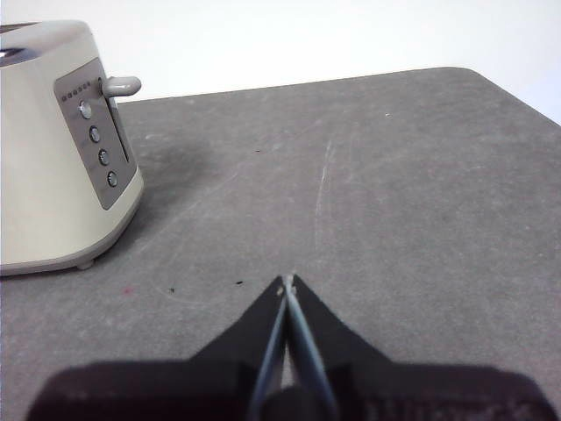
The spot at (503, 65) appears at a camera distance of 71 cm.
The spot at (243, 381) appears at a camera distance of 6 cm.
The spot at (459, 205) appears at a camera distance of 36 cm.
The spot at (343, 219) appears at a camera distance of 36 cm.
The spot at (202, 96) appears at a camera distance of 73 cm.
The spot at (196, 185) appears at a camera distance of 45 cm.
